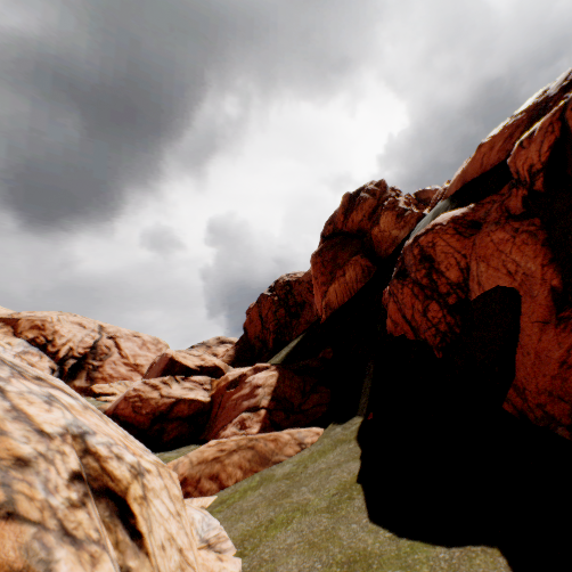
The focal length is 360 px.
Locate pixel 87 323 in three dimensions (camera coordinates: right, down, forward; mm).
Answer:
(-34677, 6764, 67371)

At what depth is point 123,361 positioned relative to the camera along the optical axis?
6974 cm

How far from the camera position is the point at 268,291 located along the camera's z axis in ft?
180

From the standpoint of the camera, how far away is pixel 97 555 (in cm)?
380

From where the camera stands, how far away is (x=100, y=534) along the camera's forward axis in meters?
4.09

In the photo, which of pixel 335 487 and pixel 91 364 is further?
pixel 91 364

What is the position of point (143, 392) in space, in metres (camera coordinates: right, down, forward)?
(-9.04, 6.90, 23.92)

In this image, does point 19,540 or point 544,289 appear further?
point 544,289

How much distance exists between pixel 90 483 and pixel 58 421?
960 mm

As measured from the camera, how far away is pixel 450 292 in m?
12.4

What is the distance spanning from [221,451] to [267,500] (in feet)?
12.0

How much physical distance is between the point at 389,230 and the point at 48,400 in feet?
78.7

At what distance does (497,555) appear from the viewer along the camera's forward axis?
5.71 m

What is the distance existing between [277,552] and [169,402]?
16.9 meters

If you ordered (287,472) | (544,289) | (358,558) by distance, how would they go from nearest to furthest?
(358,558) < (544,289) < (287,472)

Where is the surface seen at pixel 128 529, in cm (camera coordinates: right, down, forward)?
(-213, 333, 501)

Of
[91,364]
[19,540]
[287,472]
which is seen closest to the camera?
[19,540]

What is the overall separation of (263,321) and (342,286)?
23.6 meters

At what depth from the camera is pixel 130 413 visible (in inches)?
910

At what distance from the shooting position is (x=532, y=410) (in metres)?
8.42

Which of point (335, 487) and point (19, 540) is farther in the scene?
point (335, 487)

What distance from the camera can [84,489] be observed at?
14.8 ft

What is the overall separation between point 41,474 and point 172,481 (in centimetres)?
378
